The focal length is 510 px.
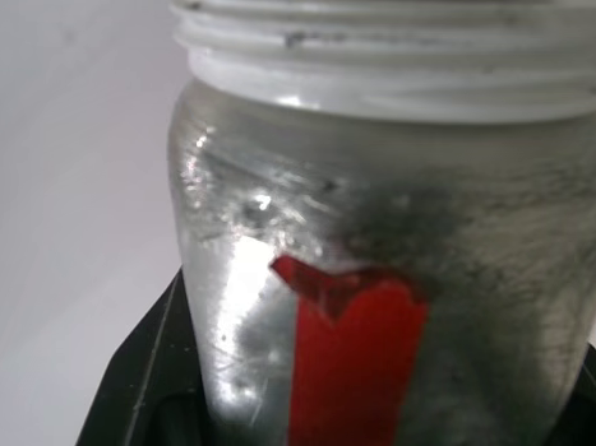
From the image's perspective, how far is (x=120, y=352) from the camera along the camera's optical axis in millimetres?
65

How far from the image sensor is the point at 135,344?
0.216ft

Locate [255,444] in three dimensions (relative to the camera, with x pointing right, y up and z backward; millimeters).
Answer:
(-5, -26, -60)

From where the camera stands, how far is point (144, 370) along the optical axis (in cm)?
6.2

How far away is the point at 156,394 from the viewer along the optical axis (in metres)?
0.06

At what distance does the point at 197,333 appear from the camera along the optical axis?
6.2 cm

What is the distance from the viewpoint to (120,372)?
0.06 meters

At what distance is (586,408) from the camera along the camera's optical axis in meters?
0.06

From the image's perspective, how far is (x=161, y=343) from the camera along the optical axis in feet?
0.21

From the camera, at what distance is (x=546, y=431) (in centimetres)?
6.5
